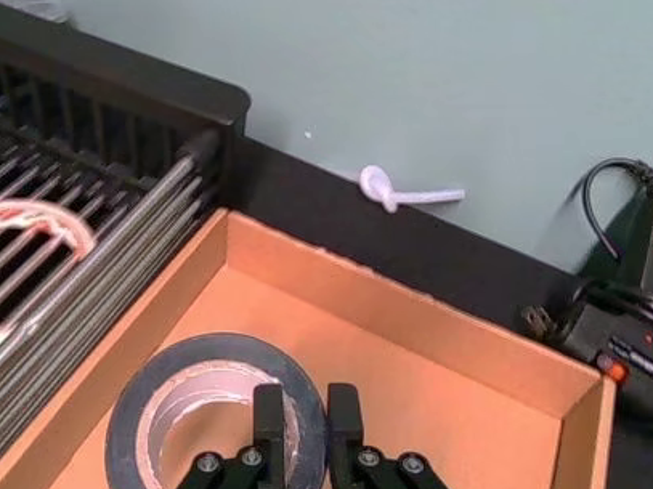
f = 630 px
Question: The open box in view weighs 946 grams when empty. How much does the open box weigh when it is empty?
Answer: The open box weighs 946 grams when empty.

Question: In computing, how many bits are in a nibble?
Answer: Four bits

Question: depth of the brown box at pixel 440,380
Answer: ~12.6 inches

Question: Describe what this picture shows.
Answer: A black two-fingered gripper is over a roll of dark tape in an open brown box, with a black rack of metal rods on the left and a small pale spoon-like object behind the box.

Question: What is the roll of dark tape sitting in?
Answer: An open brown box

